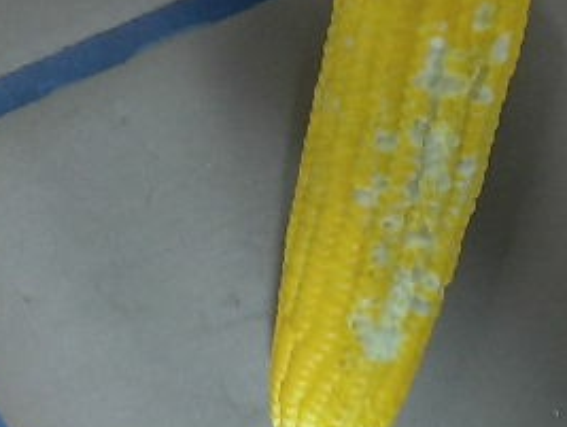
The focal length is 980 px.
Estimate the camera's range to the corn located at (391,228). (in centimetres) Digits only.
26.0

In the actual world, the surface at (504,205) is how far from the corn located at (391,228)? (in centimetres) Digits only.
6.3

Tell me how far into the scene the surface at (18,81) sits, measured from the camera. (in centimetres) Digits only.
29.4

For this image, determine the depth of the surface at (317,105). (in centimetres) Digits only.
26.9

Tell me the distance from the viewpoint to the surface at (270,71). (in centimetres) Digits only.
29.5

